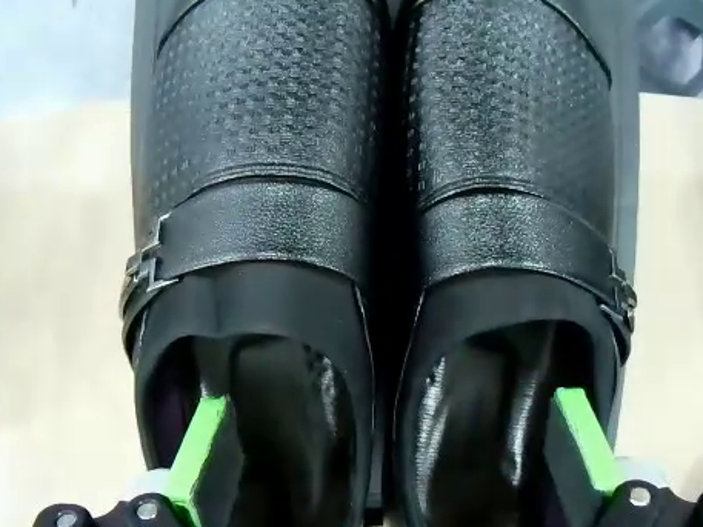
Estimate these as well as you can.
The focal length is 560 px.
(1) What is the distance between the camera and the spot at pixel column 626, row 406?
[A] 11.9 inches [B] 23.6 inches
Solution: [A] 11.9 inches
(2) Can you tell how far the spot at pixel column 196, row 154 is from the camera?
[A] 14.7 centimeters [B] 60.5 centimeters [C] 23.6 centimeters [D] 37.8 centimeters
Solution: [A] 14.7 centimeters
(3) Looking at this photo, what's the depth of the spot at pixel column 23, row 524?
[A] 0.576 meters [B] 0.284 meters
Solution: [B] 0.284 meters
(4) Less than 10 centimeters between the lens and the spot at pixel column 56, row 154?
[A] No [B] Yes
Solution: [A] No
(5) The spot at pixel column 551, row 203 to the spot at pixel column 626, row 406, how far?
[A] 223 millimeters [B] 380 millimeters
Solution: [A] 223 millimeters
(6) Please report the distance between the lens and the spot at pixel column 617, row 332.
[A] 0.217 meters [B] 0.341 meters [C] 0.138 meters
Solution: [C] 0.138 meters
